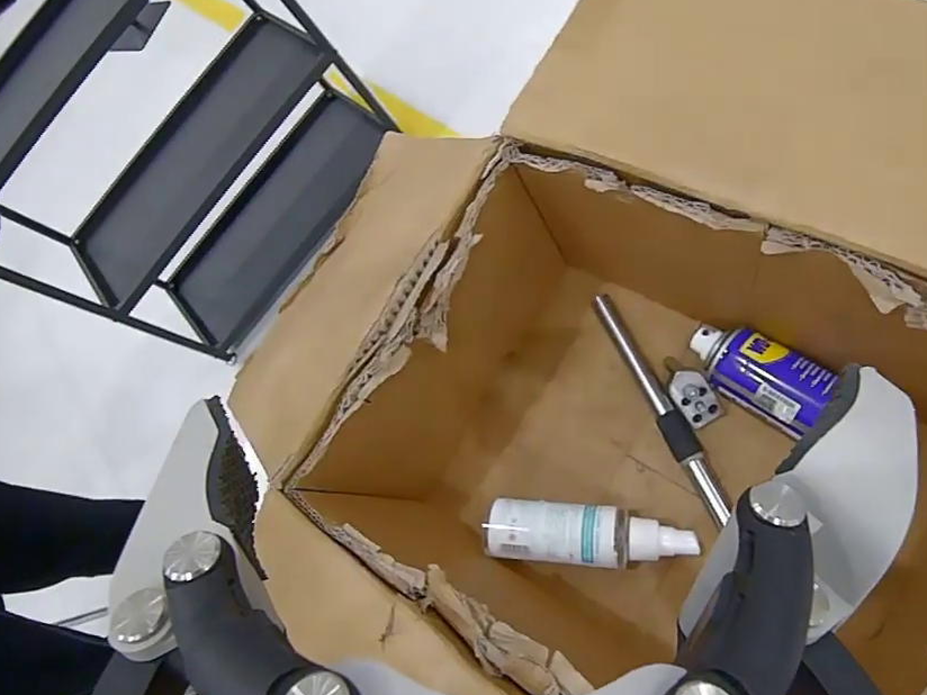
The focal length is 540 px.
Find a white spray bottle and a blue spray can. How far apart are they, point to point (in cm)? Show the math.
White spray bottle: pixel (576, 534), depth ≈ 34.1 cm
Blue spray can: pixel (770, 378), depth ≈ 32.3 cm
Difference across the image ≈ 15.3 cm
Depth difference = 34.1 − 32.3 = 1.8 cm
Straight-line distance = √(difference across the image² + depth difference²) = √(15.3² + 1.8²) = 15.4 cm
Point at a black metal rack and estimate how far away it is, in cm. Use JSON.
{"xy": [180, 143], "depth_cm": 123.3}
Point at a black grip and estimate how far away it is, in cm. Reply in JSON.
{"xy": [678, 435], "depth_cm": 35.3}
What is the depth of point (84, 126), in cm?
211.4
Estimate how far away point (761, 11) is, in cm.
25.2
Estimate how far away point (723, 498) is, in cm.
34.1
